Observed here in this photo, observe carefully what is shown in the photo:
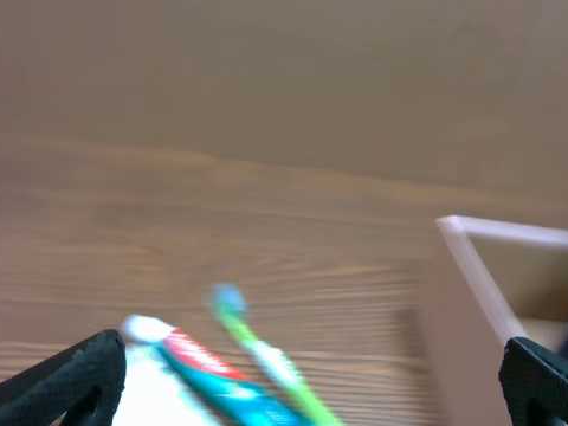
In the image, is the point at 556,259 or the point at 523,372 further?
the point at 556,259

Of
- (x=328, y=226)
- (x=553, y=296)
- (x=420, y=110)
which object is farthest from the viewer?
(x=420, y=110)

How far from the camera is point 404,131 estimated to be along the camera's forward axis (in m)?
0.597

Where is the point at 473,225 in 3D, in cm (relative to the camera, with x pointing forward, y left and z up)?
(31.7, -16.3, -1.1)

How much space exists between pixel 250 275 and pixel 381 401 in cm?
16.7

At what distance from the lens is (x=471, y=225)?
31.7 cm

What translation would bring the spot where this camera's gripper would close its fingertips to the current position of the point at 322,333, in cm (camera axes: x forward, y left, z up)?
(23.2, -2.7, -6.9)

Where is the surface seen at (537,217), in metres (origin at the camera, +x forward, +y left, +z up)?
(0.577, -0.404, -0.007)

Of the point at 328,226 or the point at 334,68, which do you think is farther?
the point at 334,68

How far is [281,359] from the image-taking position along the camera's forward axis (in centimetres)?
28.5

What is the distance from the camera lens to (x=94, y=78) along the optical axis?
55.2cm

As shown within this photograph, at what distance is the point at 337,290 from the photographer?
14.78 inches

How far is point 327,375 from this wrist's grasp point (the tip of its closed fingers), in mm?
218

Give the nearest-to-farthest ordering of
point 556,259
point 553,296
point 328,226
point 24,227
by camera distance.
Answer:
point 556,259
point 553,296
point 24,227
point 328,226

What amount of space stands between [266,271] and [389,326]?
0.130 metres

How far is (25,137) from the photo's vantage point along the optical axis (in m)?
0.577

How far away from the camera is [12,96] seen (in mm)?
566

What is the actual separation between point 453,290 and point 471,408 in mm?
82

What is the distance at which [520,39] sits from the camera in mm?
526

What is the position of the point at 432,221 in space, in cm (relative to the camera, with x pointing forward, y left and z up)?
(51.9, -20.7, -1.2)

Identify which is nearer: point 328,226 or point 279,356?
point 279,356

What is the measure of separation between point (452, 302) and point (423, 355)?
63mm

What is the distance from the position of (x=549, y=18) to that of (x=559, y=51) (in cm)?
5.3

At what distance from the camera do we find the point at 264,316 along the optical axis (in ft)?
1.100

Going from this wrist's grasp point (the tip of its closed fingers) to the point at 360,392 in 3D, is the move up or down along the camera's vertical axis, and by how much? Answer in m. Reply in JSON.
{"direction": "down", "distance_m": 0.100}

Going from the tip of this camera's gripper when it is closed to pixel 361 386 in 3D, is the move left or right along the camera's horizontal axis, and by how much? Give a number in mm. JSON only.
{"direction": "right", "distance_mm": 52}

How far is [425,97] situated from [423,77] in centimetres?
3.1
